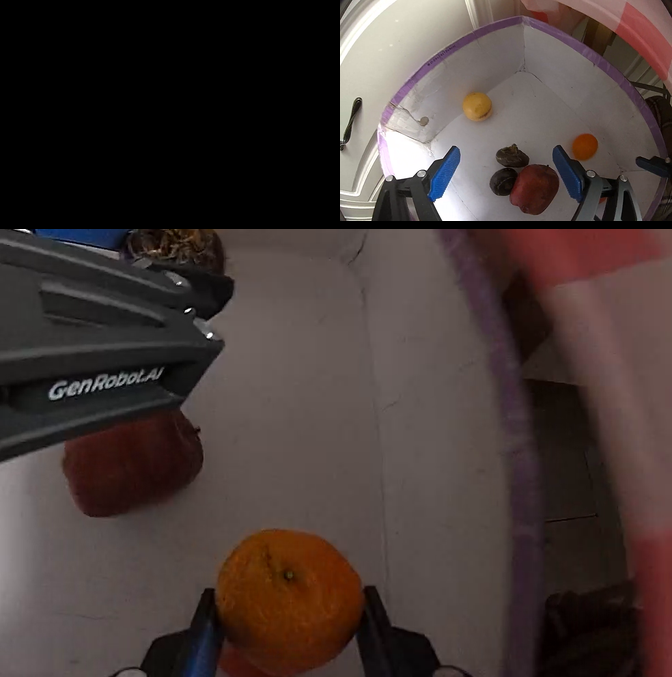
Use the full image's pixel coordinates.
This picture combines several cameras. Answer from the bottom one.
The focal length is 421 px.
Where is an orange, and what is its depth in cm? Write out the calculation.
Pixel: (288, 597)
Endpoints: (217, 610), (363, 605)
Apparent size = √((363 - 217)² + (610 - 605)²) = 146 px
Real size ≈ 3.7 cm
Distance from the camera = focal length · real size / apparent size = 421 · 3.7 / 146 = 10.7 cm
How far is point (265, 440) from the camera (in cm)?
22.8
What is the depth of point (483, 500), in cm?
15.3
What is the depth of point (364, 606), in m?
0.107
